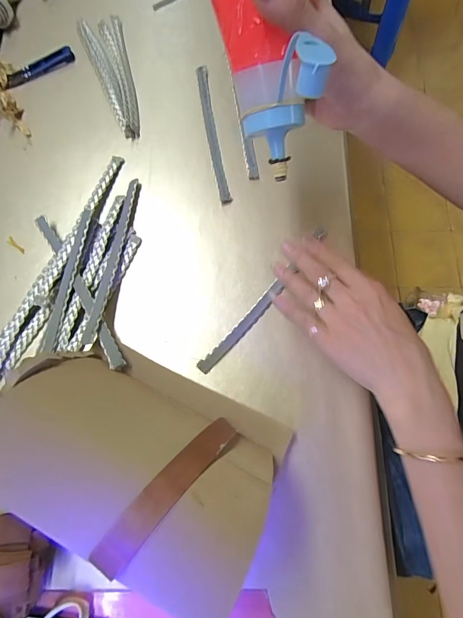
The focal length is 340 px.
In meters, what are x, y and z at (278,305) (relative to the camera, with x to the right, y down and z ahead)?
(0.042, -0.003, 0.298)

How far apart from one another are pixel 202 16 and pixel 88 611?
0.65 meters

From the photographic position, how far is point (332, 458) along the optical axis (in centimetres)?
30.2

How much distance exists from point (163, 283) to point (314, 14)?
24.4cm

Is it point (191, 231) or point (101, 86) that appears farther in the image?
point (101, 86)

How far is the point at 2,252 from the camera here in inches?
14.70

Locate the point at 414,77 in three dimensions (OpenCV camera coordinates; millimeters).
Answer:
(887, -1122, 1636)

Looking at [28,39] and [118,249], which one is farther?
[28,39]

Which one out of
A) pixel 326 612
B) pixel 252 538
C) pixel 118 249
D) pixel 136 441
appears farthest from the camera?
pixel 118 249

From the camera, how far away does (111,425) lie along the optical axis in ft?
0.78

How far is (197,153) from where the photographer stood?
0.42m

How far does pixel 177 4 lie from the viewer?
456 mm

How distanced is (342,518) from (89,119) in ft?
1.67

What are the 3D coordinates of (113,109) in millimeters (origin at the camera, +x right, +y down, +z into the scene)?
(-143, -243, 411)

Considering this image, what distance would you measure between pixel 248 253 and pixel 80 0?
442 mm

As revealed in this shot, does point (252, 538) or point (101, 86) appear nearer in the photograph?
point (252, 538)

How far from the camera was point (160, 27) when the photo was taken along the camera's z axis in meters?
0.45

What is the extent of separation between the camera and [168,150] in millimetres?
409

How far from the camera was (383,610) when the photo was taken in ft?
0.89

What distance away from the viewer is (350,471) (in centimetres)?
30.1

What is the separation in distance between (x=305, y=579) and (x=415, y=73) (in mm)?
2078

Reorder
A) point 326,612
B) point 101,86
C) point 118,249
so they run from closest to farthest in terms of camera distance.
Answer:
1. point 326,612
2. point 118,249
3. point 101,86

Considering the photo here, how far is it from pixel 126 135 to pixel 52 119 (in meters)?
0.10
